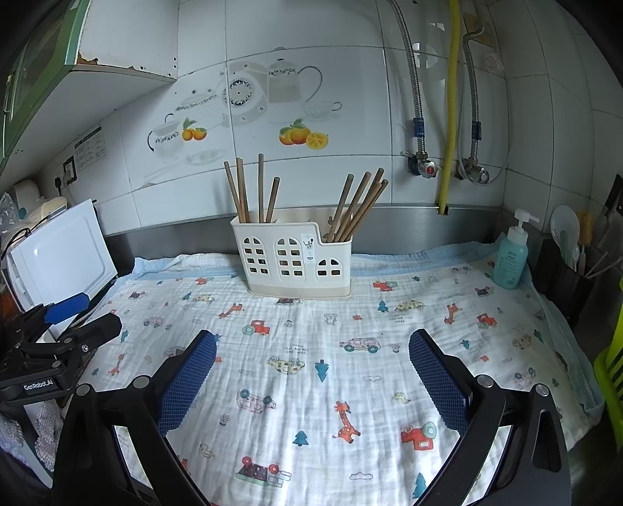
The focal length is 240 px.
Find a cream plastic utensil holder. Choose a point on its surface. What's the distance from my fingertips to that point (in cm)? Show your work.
Where the fingertips would meet: at (312, 330), depth ≈ 12.9 cm
Cream plastic utensil holder: at (286, 260), depth ≈ 38.5 cm
Ahead = object depth − fingertip depth = 38.5 − 12.9 = 25.6 cm
Right of the fingertips ≈ -4.0 cm
Down from the fingertips ≈ -4.3 cm
Straight-line distance = √(ahead² + right² + down²) = √(25.6² + (-4.0)² + (-4.3)²) = 26.3 cm
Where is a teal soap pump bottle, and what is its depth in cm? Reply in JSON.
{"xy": [513, 250], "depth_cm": 34.0}
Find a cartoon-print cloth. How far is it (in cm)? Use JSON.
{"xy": [312, 406], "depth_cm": 24.1}
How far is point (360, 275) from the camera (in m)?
0.47
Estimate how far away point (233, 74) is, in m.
0.36
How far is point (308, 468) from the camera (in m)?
0.17
